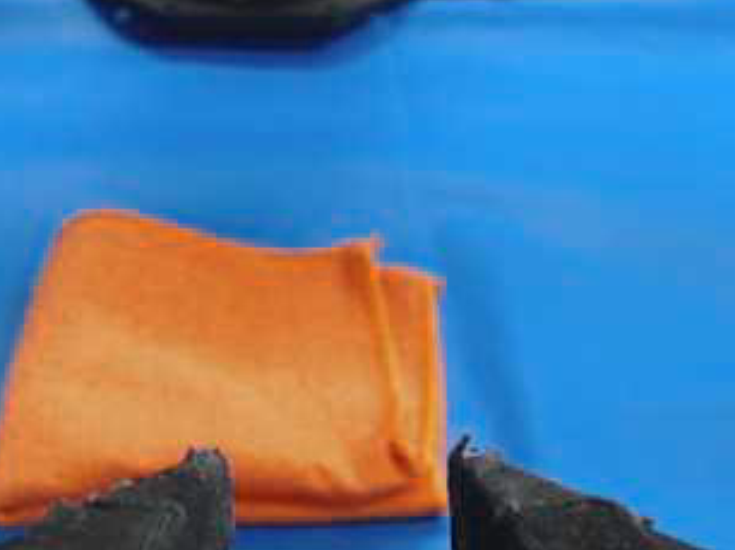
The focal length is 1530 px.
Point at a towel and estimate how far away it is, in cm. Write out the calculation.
Pixel: (217, 366)
Opposite edges: (8, 367), (443, 367)
Apparent size = 443 − 8 = 435 px
True size ≈ 15.4 cm
Distance = focal length × true size ÷ apparent size = 1530 × 15.4 ÷ 435 = 54.2 cm
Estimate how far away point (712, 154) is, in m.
0.699
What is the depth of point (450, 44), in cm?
78.2
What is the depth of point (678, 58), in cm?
77.3
